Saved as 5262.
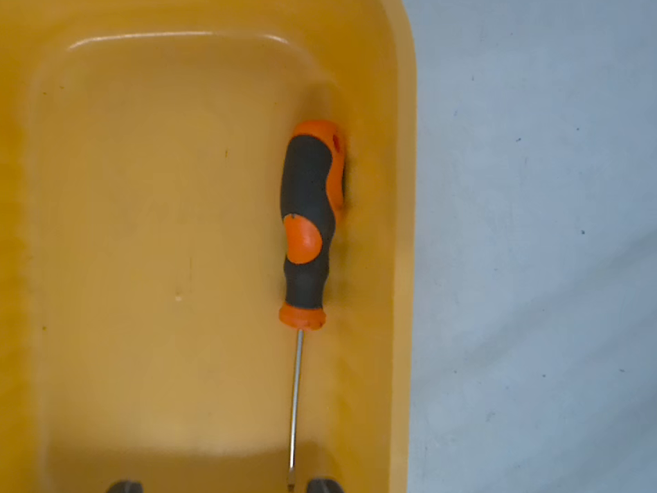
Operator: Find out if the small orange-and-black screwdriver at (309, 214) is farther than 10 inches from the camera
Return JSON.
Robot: {"value": false}
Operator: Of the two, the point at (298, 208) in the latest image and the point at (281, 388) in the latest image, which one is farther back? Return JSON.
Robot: {"value": "point at (281, 388) in the latest image"}
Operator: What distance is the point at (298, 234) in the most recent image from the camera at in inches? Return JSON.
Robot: {"value_in": 7.1}
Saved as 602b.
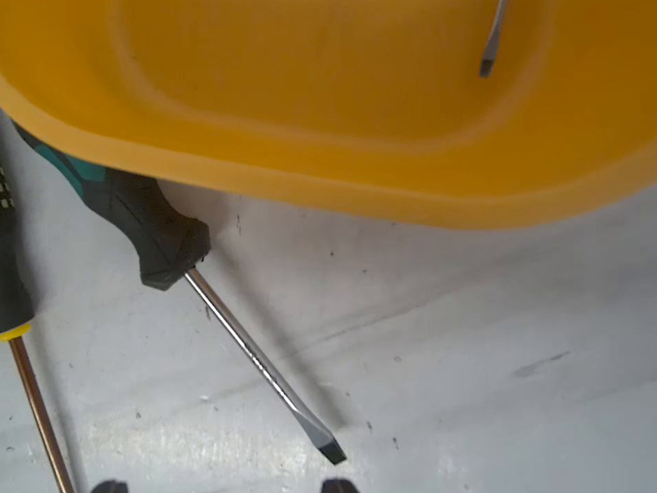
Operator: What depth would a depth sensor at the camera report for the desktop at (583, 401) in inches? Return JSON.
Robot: {"value_in": 6.4}
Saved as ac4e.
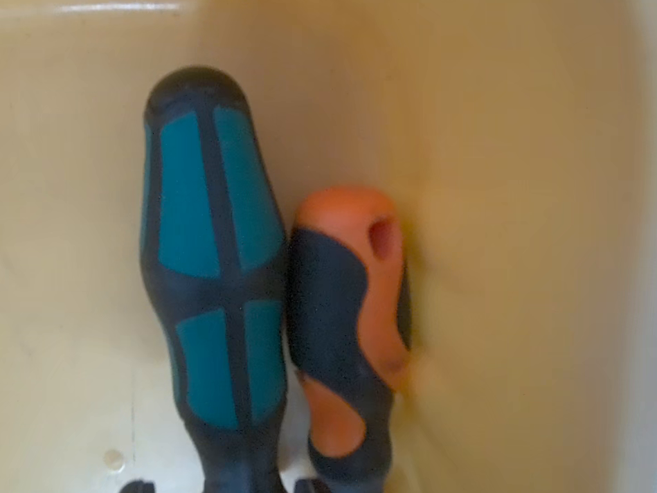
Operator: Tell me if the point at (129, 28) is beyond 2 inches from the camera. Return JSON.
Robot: {"value": true}
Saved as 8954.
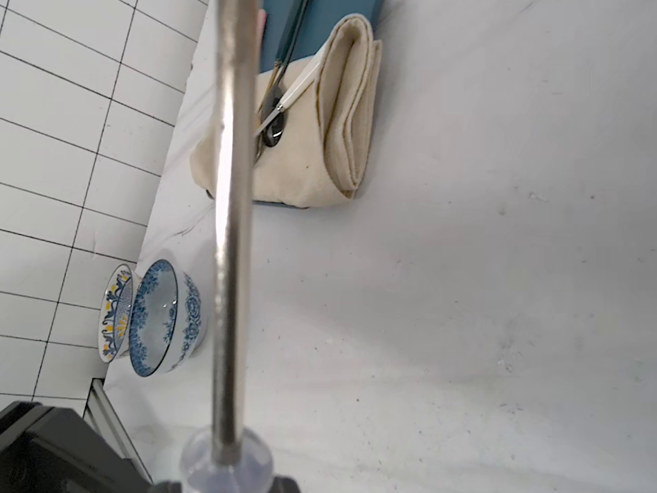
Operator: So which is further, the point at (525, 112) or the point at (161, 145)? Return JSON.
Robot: {"value": "point at (161, 145)"}
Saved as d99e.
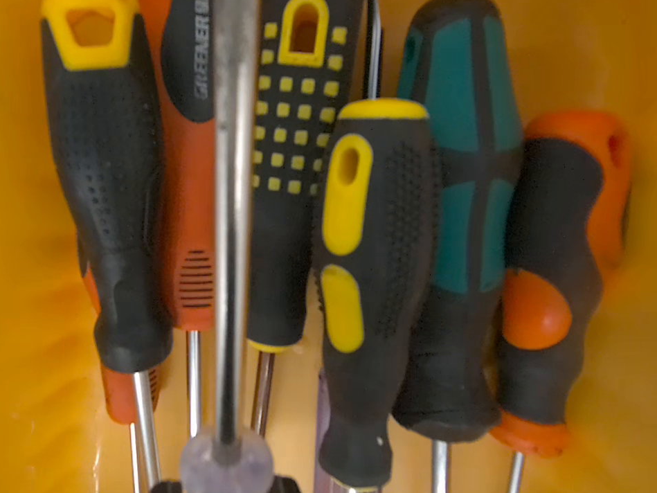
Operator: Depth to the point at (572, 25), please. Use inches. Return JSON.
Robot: {"value_in": 5.2}
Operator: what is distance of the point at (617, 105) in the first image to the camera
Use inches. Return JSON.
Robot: {"value_in": 8.8}
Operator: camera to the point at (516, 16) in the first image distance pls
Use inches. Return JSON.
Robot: {"value_in": 8.4}
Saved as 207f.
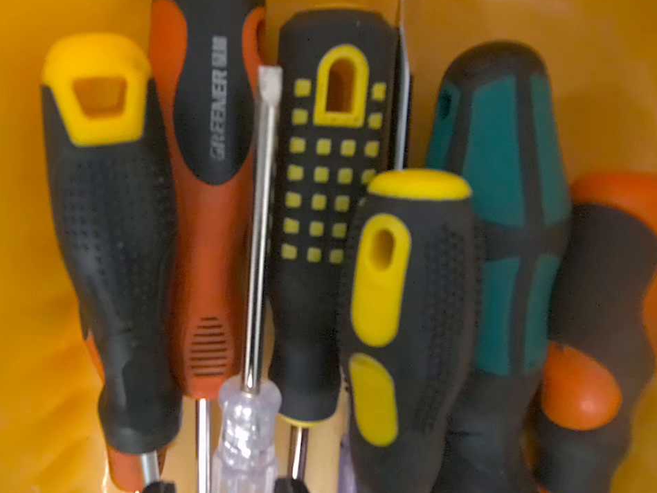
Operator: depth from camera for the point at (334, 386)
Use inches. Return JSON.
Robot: {"value_in": 4.5}
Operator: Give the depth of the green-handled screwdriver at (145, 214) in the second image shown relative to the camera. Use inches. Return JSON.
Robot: {"value_in": 5.2}
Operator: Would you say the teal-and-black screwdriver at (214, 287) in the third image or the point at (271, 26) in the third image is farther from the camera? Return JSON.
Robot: {"value": "point at (271, 26) in the third image"}
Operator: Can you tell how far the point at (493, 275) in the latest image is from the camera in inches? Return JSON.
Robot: {"value_in": 4.0}
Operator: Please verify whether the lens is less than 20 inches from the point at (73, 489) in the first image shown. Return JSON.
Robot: {"value": true}
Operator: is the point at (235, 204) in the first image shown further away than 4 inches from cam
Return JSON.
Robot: {"value": true}
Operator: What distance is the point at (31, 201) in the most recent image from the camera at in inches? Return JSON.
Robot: {"value_in": 3.7}
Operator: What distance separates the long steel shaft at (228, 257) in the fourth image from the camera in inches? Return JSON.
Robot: {"value_in": 2.7}
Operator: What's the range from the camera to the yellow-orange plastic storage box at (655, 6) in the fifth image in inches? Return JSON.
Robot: {"value_in": 4.7}
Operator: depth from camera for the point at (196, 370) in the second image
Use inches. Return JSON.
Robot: {"value_in": 6.4}
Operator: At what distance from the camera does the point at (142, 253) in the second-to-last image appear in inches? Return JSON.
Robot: {"value_in": 4.1}
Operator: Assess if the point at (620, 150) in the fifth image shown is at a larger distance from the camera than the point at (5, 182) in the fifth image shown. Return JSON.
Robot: {"value": true}
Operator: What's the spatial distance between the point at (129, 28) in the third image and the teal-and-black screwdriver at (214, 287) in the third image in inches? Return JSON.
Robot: {"value_in": 2.4}
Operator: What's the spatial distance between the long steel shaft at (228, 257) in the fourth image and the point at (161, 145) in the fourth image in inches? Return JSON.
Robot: {"value_in": 28.5}
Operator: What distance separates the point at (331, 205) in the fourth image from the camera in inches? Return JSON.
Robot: {"value_in": 15.8}
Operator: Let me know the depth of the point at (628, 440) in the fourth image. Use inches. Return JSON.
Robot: {"value_in": 9.0}
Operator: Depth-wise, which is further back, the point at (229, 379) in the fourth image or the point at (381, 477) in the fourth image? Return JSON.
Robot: {"value": "point at (381, 477) in the fourth image"}
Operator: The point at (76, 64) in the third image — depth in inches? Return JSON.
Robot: {"value_in": 3.8}
